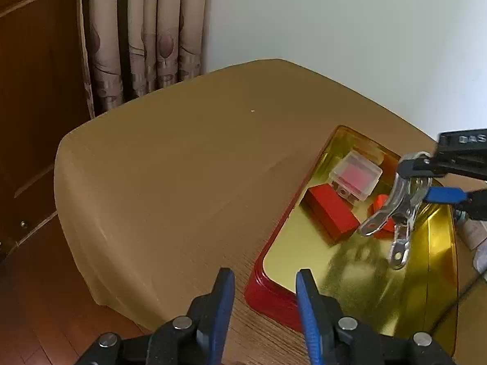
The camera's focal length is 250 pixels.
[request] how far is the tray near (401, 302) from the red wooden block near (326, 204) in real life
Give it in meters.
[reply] 0.136 meters.
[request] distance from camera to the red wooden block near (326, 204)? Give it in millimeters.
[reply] 268 millimeters.
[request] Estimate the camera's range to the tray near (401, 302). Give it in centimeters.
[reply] 22.1 centimeters.
